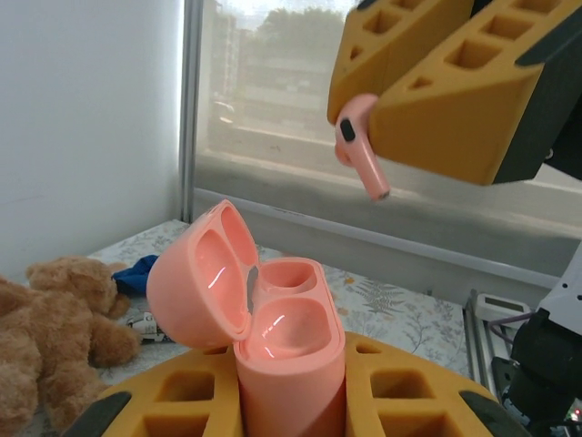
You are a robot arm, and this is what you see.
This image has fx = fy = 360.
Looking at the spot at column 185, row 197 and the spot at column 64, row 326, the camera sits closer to the spot at column 64, row 326.
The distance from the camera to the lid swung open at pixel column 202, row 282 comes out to fifty-eight millimetres.
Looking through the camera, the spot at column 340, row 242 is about eight hundred ninety-five millimetres away.
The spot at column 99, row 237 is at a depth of seven hundred sixty-seven millimetres.
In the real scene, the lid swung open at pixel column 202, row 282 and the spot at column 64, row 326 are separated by four hundred forty-six millimetres, point to point.
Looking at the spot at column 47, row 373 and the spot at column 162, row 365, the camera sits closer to the spot at column 162, row 365.
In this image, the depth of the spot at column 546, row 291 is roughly seven hundred fifty-four millimetres.
